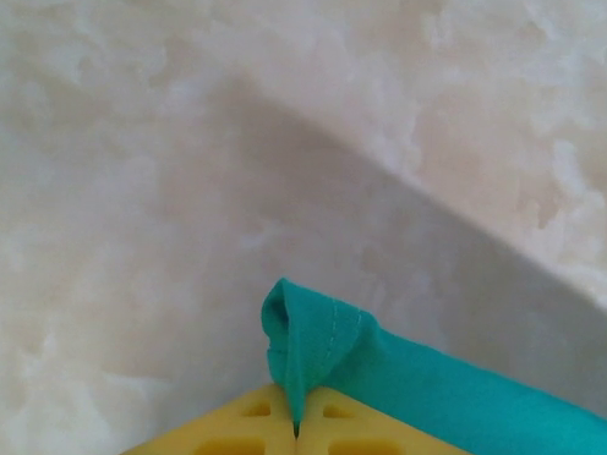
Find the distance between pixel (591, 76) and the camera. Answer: Pixel (591, 76) sits 21.7 centimetres from the camera.
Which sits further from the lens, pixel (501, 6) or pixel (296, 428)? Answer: Comparing how far pixel (296, 428) and pixel (501, 6) are from the camera, the farther is pixel (501, 6).
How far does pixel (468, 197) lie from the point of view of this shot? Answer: The camera is separated from pixel (468, 197) by 19.4 centimetres.
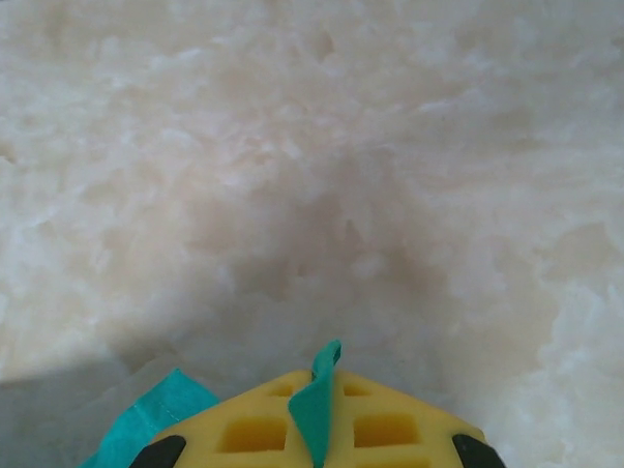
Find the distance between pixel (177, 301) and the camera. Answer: Pixel (177, 301) sits 23.4 centimetres from the camera.
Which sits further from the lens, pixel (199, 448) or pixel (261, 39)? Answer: Comparing how far pixel (261, 39) and pixel (199, 448) are from the camera, the farther is pixel (261, 39).
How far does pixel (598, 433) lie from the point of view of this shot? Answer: The camera is separated from pixel (598, 433) by 18.7 centimetres.
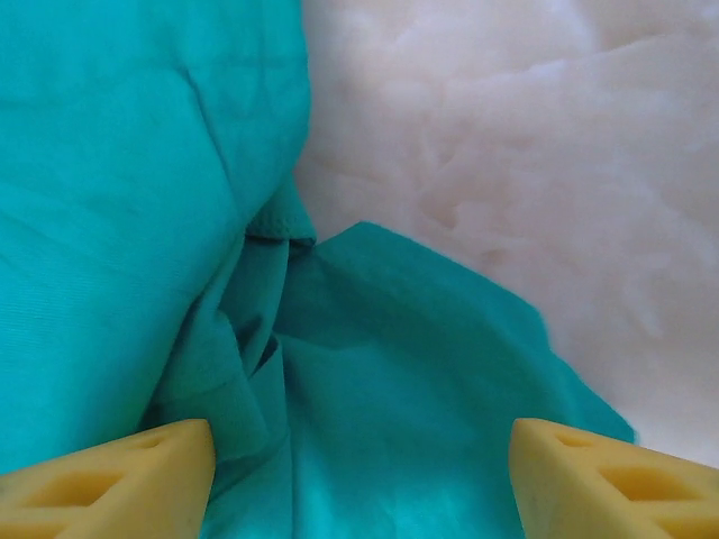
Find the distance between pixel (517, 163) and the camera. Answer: Pixel (517, 163) sits 14.0 centimetres from the camera.
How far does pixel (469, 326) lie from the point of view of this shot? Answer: The camera is separated from pixel (469, 326) by 13.0 centimetres.
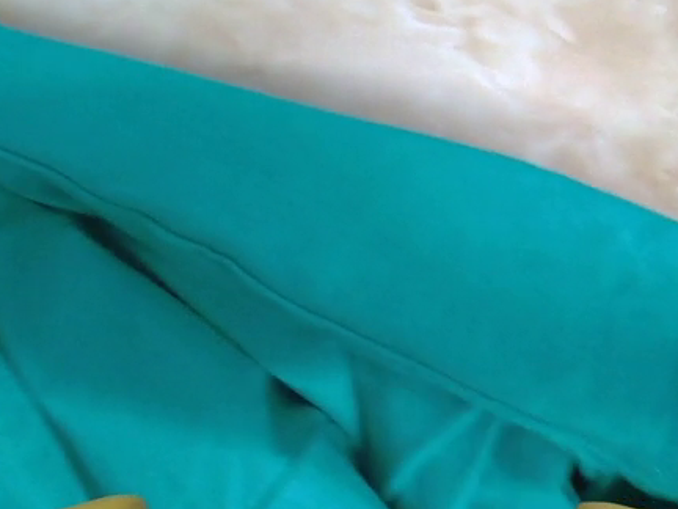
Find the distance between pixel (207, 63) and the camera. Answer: Pixel (207, 63) sits 24.4 centimetres from the camera.
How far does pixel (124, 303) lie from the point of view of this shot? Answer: The camera is separated from pixel (124, 303) by 18.3 centimetres.
